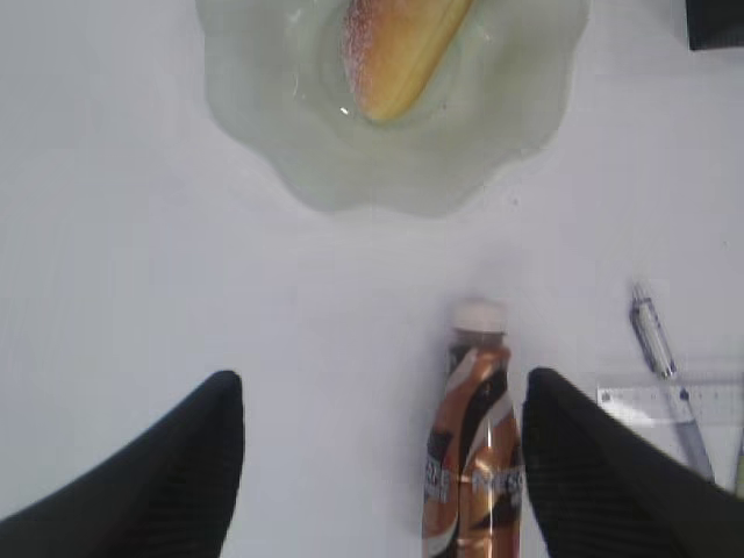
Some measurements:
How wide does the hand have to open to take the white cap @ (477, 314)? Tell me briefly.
Width-wise, the white cap @ (477, 314) comes in at 1.9 centimeters.

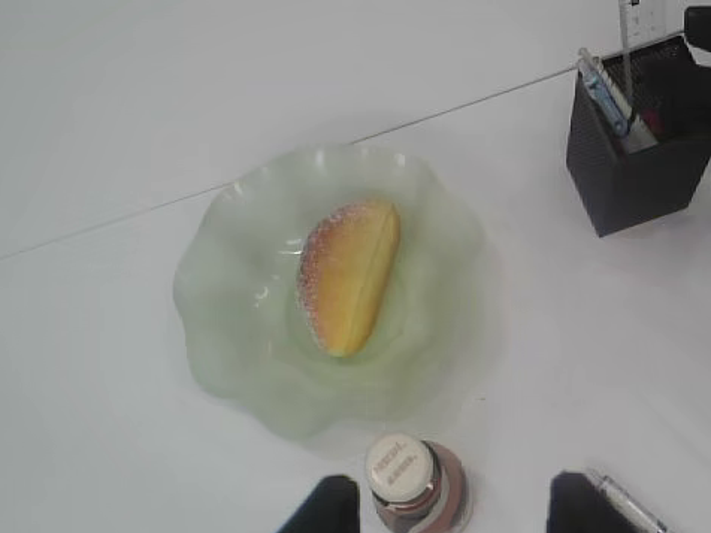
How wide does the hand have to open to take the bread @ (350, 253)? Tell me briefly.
Width-wise, the bread @ (350, 253) comes in at 6.1 centimeters.

